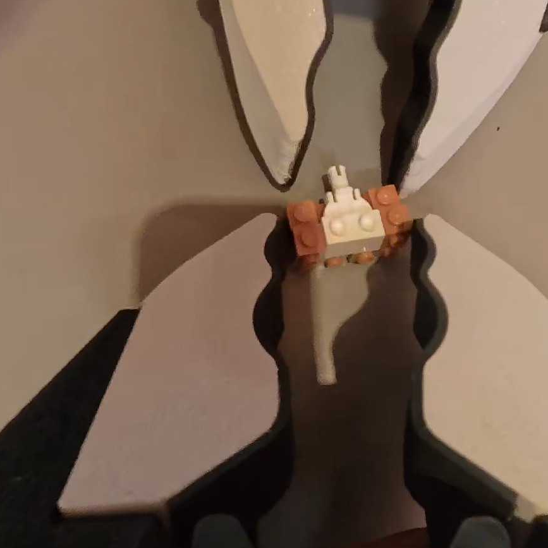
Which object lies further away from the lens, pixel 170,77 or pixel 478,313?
It's pixel 170,77.

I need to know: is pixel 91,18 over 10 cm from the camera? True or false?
True

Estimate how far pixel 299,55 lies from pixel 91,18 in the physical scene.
They're about 8.3 cm apart.

